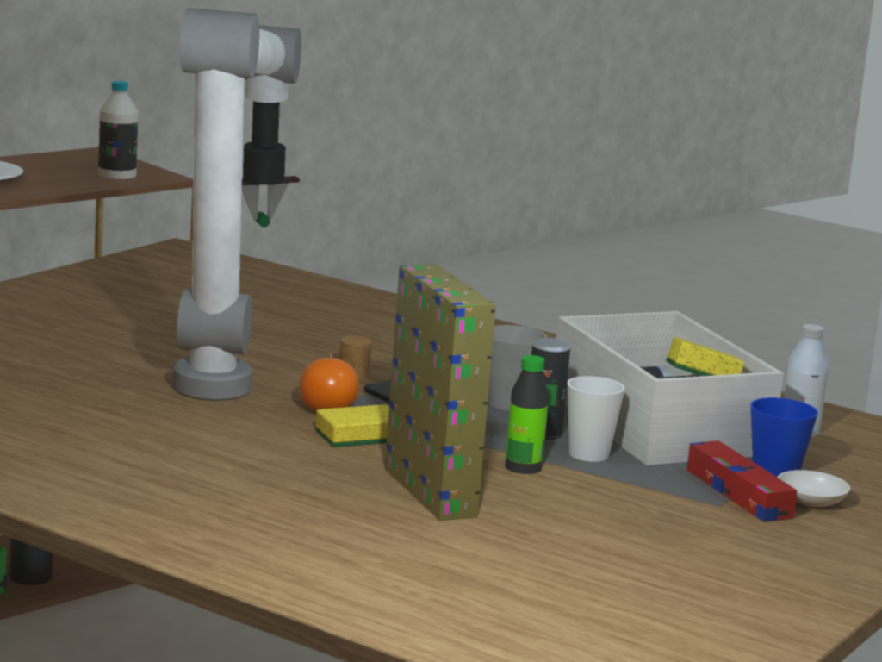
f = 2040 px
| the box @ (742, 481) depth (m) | 2.63 |
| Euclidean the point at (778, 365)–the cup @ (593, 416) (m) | 2.98 |
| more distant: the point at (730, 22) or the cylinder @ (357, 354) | point at (730, 22) |
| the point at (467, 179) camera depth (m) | 6.43 |
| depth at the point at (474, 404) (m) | 2.49 |
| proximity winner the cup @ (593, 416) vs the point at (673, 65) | cup @ (593, 416) |
